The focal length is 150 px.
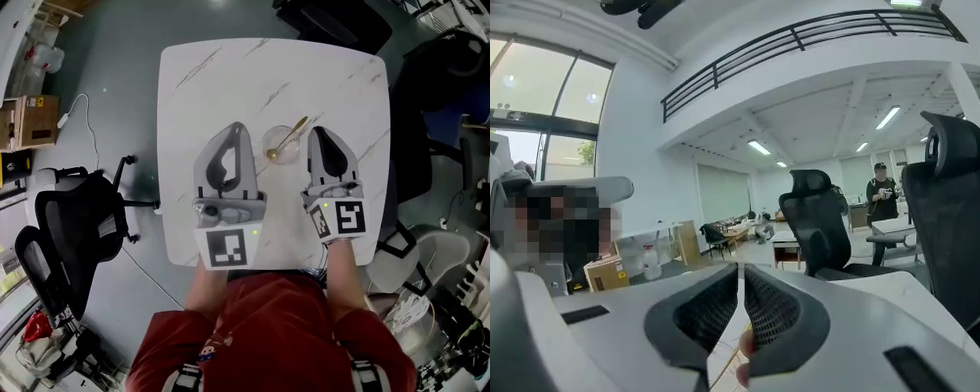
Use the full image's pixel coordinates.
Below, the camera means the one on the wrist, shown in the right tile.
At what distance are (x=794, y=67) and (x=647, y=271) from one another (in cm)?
336.9

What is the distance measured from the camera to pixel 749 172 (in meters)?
5.85

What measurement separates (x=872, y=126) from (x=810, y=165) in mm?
3056

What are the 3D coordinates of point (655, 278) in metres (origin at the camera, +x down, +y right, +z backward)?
(1.224, -1.206, -1.925)

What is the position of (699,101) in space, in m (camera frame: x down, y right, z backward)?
(-1.519, -0.589, -2.120)

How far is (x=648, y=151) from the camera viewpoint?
2.64 metres

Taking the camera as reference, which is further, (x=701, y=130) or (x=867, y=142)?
(x=867, y=142)

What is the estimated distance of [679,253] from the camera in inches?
106.26

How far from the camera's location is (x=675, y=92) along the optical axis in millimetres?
2662

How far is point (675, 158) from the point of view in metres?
3.17

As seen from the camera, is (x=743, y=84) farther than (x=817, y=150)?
No

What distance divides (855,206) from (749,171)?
12.788 ft

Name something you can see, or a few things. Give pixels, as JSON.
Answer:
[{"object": "gold spoon", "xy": [727, 364]}]

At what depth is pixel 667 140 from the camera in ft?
8.52

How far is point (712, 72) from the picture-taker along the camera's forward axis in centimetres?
215.8

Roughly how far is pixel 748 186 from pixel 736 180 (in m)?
0.69

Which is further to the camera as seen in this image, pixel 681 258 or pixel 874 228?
pixel 681 258

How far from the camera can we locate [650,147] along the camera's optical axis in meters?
2.68
